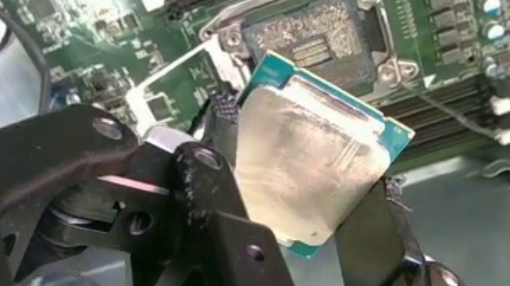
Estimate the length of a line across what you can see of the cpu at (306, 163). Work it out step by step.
Real size ≈ 3.9 cm
Edges: (238, 124), (362, 195)
Size in pixels = √((362 - 238)² + (195 - 124)²) = 143 px
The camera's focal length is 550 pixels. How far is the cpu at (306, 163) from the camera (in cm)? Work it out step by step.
Distance = focal length × real size / size in pixels = 550 × 3.9 / 143 = 15.0 cm
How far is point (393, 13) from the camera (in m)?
0.279
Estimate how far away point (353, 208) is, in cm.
15.5
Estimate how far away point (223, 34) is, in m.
0.281
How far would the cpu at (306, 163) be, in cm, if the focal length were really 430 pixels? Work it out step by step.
Distance = focal length × real size / size in pixels = 430 × 3.9 / 143 = 11.7 cm
